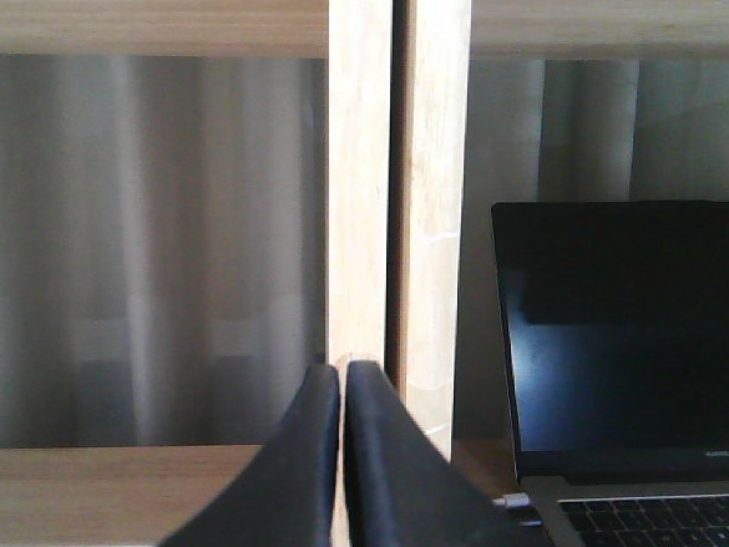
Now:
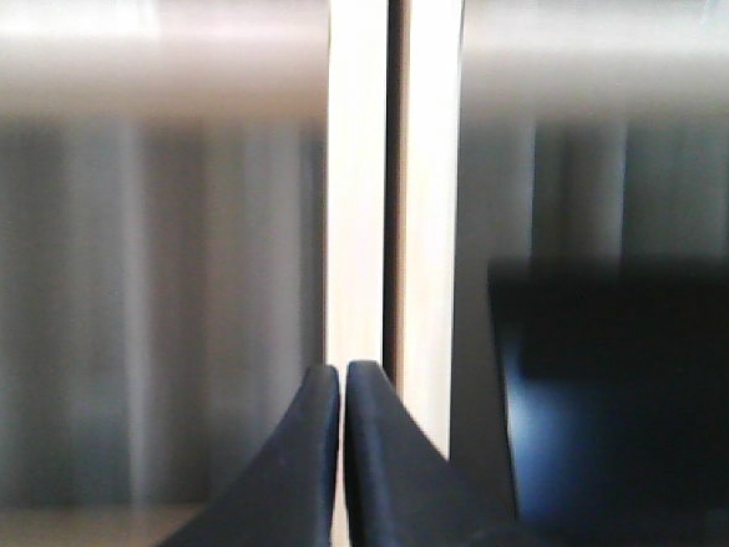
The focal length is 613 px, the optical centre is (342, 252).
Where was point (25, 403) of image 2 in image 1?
[26, 343]
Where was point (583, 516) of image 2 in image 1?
[584, 451]
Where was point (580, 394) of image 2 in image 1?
[583, 331]
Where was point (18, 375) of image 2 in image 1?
[18, 316]
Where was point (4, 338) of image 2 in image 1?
[2, 279]
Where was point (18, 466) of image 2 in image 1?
[22, 406]
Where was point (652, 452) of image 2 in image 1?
[654, 389]
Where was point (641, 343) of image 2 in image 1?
[647, 280]
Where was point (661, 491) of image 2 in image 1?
[662, 427]
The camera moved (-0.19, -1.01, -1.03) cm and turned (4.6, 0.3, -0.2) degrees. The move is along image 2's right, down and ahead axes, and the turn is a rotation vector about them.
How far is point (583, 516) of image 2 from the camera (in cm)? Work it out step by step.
Same point in image 1: (584, 451)
Lens distortion: small
With the camera's turn undone = (584, 451) rotated by (-4.6, -0.3, 0.2) degrees = (587, 507)
Shift in y = 507 - 516 = -9 px, too small to triangulate
Depth ≈ 44.6 cm
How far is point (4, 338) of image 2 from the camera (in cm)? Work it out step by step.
Same point in image 1: (2, 279)
Lens distortion: small
With the camera's turn undone = (2, 279) rotated by (-4.6, -0.3, 0.2) degrees = (-5, 328)
Shift in y = 328 - 338 = -10 px
Pixels from centre = 328 - 252 = 76 px
Depth = (focal length * move down - pixels from centre * move ahead) / shift = (613 * (-1.01) - 76 * (-1.03)) / (-10) = (-619.13 - (-78.28)) / (-10) = -540.85 / (-10) = 54.1 cm
